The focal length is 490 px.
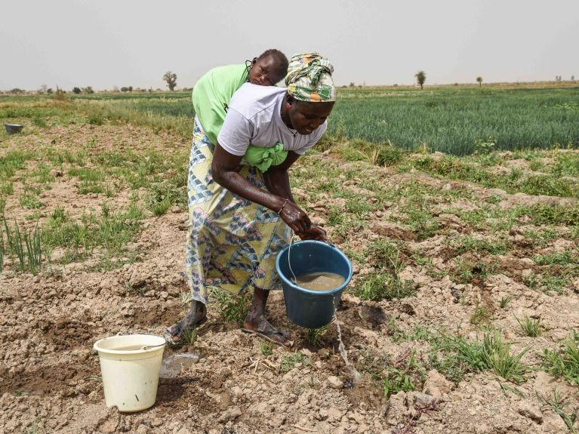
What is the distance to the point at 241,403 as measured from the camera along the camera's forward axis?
2057 mm

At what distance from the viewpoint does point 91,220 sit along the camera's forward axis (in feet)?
14.2

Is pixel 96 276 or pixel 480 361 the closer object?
pixel 480 361

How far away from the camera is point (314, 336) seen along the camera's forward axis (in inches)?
98.4

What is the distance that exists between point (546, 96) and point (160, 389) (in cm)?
2256

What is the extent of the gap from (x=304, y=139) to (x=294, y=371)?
106 centimetres

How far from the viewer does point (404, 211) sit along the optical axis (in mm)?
4414

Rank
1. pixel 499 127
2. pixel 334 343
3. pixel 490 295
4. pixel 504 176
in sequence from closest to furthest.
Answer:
pixel 334 343, pixel 490 295, pixel 504 176, pixel 499 127

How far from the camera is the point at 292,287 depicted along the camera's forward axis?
207 cm

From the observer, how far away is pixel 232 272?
2541mm

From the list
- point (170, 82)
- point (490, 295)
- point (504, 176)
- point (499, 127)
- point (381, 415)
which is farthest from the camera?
point (170, 82)

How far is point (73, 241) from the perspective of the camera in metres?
3.80

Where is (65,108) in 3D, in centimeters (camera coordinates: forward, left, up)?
(1761, 804, 390)

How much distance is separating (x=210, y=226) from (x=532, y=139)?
7280mm

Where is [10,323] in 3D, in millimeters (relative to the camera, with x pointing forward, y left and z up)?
(2578, 1467, -559)

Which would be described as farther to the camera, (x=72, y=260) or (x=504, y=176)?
(x=504, y=176)

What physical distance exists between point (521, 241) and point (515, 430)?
7.02 feet

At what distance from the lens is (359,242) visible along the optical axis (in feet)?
12.3

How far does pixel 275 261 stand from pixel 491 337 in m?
1.10

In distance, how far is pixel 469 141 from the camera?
766 cm

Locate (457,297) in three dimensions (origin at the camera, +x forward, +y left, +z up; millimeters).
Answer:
(2971, -1014, -489)

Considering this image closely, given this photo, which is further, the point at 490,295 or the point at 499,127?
the point at 499,127

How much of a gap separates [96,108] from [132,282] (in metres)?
13.6
